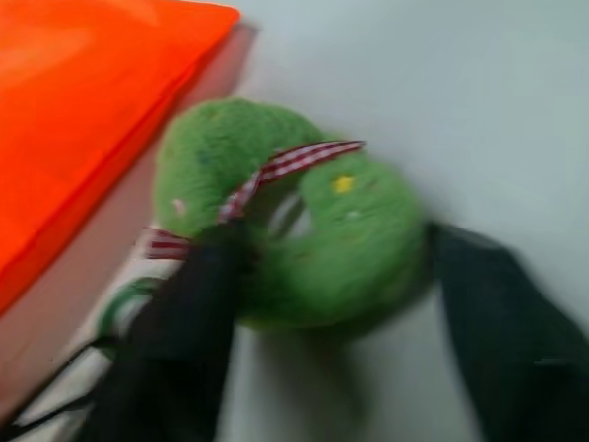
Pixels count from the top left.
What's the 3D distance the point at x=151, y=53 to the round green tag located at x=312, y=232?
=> About 103 millimetres apart.
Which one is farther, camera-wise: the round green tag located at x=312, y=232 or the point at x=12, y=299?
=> That's the point at x=12, y=299.
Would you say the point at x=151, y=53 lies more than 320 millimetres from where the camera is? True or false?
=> False.
